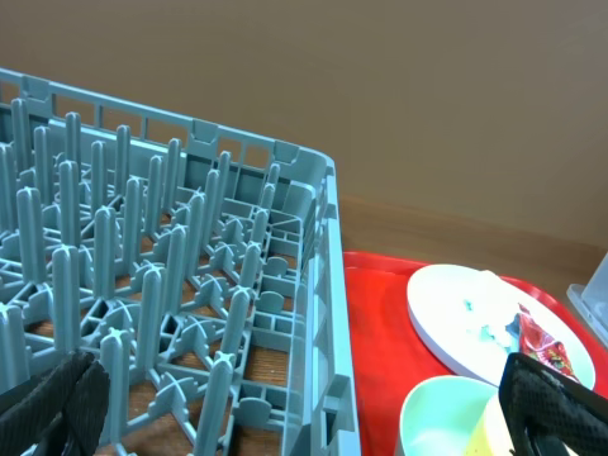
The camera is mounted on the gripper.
Say the depth of point (367, 280).
A: 0.447 metres
B: 0.667 metres
C: 0.997 metres
A: 0.447 metres
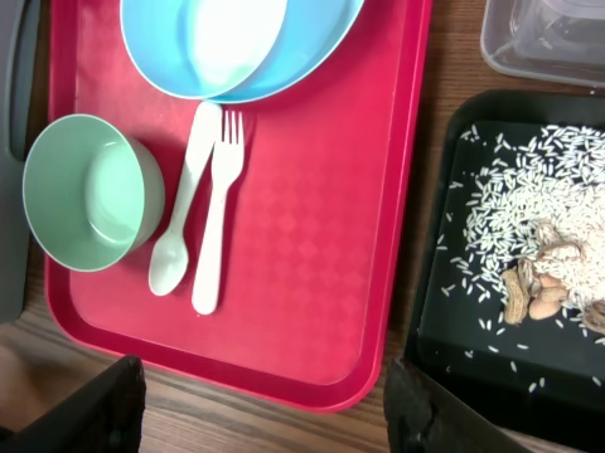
Say the depth of point (556, 169).
A: 0.143 metres
B: 0.461 metres
C: 0.257 metres
D: 0.828 metres
C: 0.257 metres
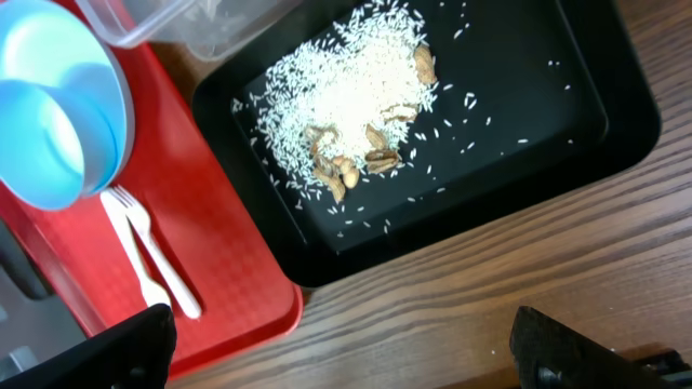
Say the depth of point (453, 110).
A: 0.255 metres
B: 0.171 metres
C: 0.115 metres
D: 0.078 metres
A: 0.255 metres
